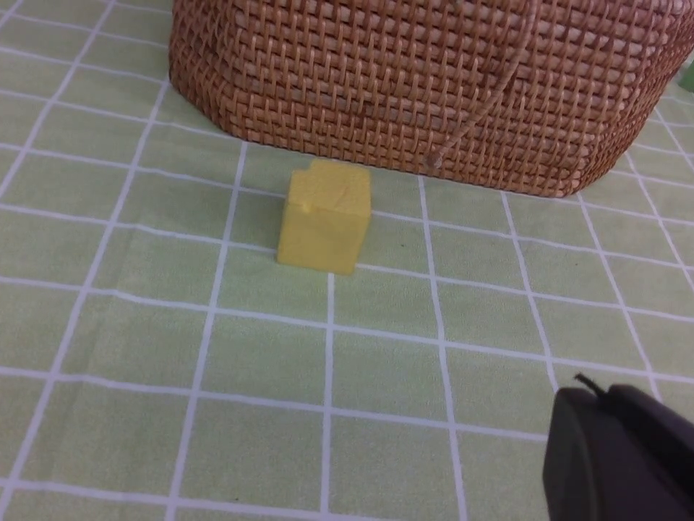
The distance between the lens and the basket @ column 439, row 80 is 0.309 m.
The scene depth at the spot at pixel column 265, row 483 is 0.203 m.
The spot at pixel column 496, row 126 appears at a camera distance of 0.332 m.
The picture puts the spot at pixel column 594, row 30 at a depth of 0.295 m.
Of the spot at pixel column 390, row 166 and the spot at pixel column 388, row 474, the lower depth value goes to the spot at pixel column 388, row 474.
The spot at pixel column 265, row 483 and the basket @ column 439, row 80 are 0.199 m apart.
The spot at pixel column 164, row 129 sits 0.321 m from the camera.
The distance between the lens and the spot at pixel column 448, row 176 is 0.358 m.
